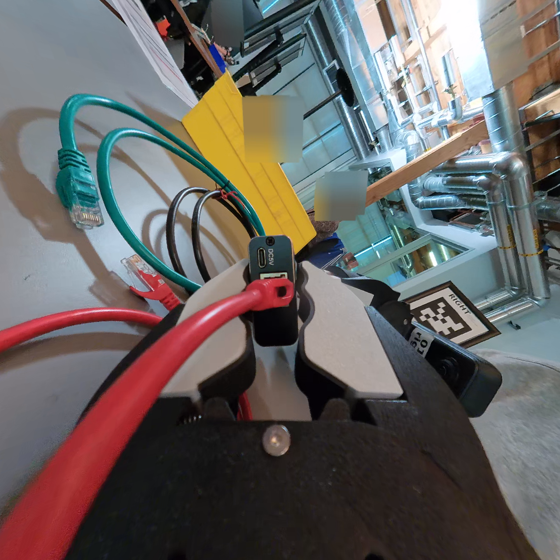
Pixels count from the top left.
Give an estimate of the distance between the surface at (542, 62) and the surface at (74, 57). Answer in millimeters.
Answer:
Roughly 3855 millimeters in a straight line.
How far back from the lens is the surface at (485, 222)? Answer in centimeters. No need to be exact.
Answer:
Roughly 304 centimeters from the viewpoint.
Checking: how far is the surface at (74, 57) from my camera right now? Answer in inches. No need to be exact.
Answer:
Approximately 8 inches.
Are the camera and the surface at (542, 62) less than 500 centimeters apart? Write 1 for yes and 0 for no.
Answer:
1
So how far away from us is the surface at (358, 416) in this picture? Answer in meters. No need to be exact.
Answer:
Somewhere near 0.06 meters.
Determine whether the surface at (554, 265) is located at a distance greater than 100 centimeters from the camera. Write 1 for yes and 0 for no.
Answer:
1
